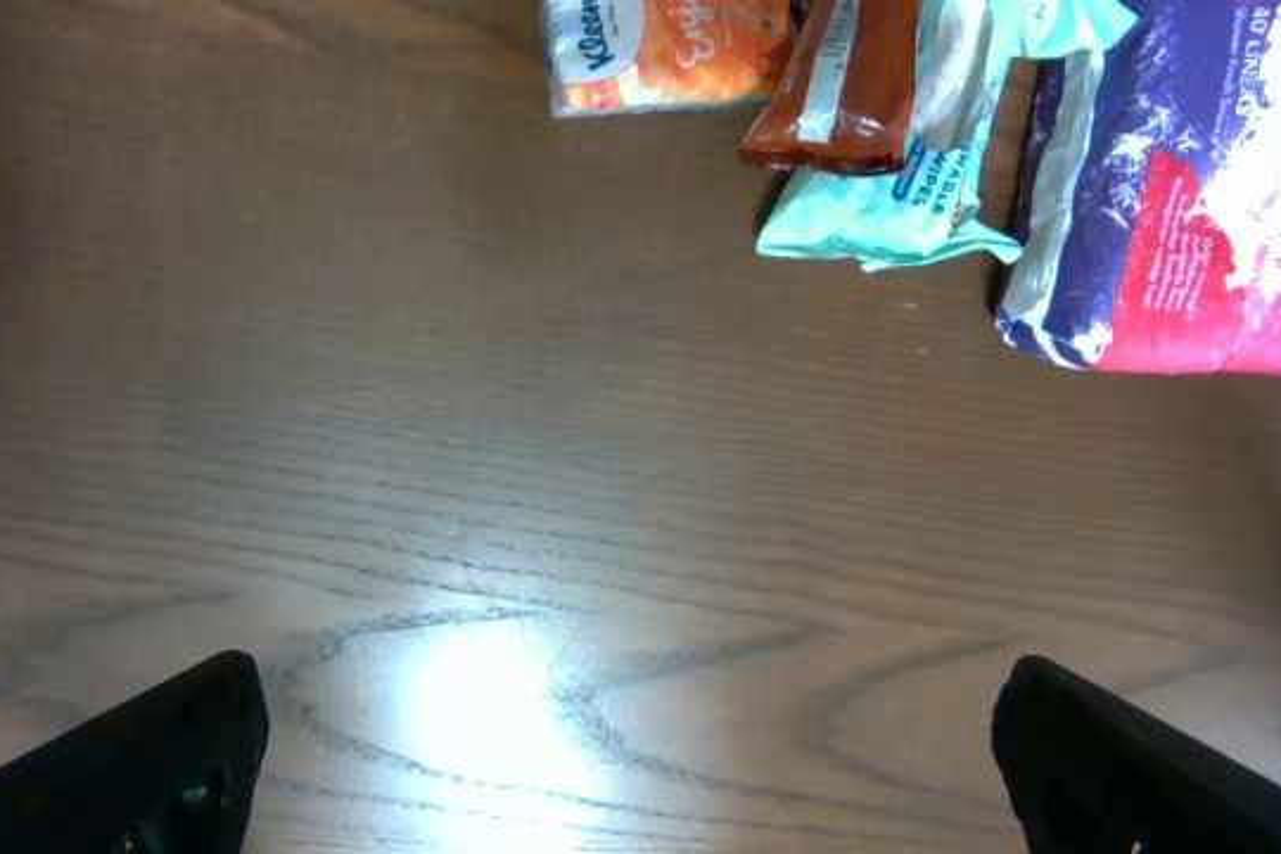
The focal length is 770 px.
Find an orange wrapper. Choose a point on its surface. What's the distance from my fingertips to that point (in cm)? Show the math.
Where the fingertips would meet: pixel (618, 701), depth ≈ 9.5 cm
Orange wrapper: pixel (648, 55), depth ≈ 22.1 cm
Ahead = object depth − fingertip depth = 22.1 − 9.5 = 12.6 cm
Right of the fingertips ≈ 0.8 cm
Down from the fingertips ≈ -14.1 cm
Total distance = √(ahead² + right² + down²) = √(12.6² + 0.8² + (-14.1)²) = 18.9 cm
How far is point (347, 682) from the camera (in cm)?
28.1
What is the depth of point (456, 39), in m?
0.244
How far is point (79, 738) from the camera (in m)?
0.071
